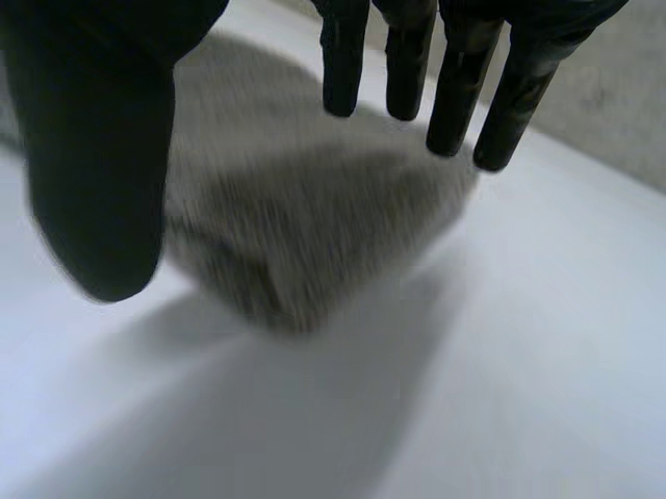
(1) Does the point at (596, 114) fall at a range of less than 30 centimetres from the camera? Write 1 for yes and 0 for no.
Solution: 0
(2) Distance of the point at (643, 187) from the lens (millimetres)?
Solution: 541 millimetres
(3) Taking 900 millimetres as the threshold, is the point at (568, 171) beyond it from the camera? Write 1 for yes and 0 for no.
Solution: 0
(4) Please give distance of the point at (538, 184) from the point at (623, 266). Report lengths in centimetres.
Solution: 12.3 centimetres
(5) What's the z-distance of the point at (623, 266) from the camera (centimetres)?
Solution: 40.3 centimetres
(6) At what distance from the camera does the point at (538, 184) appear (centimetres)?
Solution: 46.8 centimetres
